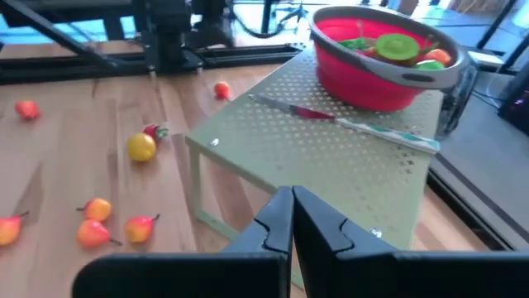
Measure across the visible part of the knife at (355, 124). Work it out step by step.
True size ≈ 23.2 cm
Endpoints: (248, 95), (439, 148)
Apparent size = sqrt((439 - 248)^2 + (148 - 95)^2) = 198 px
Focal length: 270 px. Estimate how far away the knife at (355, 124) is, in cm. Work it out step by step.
Depth = focal length * true size / apparent size = 270 * 23.2 / 198 = 31.6 cm
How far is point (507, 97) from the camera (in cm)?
234.2
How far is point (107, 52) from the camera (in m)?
0.655
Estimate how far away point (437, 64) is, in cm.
29.2
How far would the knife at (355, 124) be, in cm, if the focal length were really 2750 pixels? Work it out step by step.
Depth = focal length * true size / apparent size = 2750 * 23.2 / 198 = 322.2 cm
